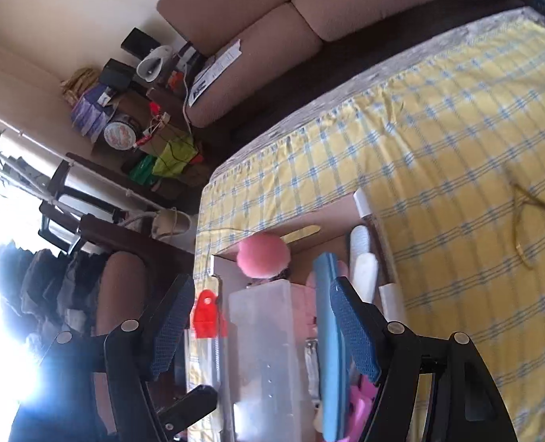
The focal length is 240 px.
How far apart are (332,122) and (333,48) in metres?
0.550

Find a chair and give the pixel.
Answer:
[120,279]

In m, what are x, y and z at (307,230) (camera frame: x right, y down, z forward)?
(0.036, 0.010, 0.251)

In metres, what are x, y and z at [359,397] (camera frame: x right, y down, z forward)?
(0.070, 0.140, 0.147)

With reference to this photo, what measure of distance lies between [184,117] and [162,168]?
33.7cm

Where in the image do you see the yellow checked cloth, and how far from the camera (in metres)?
(466, 140), 0.185 metres

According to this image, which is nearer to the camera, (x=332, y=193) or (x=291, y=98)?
(x=332, y=193)

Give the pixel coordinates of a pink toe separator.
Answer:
(351, 421)

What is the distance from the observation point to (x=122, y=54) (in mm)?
1132

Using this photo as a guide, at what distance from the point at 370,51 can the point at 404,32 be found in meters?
0.154

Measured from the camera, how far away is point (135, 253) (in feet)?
2.459

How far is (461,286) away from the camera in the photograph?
0.152 metres

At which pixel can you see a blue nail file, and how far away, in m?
(329, 346), 0.180 m

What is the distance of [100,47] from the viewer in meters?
1.034

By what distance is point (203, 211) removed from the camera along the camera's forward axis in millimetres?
443

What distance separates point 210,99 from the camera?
80.5 cm

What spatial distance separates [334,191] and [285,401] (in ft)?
0.736

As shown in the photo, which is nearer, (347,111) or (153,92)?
(347,111)

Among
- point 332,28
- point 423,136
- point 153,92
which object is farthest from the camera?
point 153,92

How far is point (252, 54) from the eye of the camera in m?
0.697

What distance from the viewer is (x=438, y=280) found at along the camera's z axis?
16.7 cm
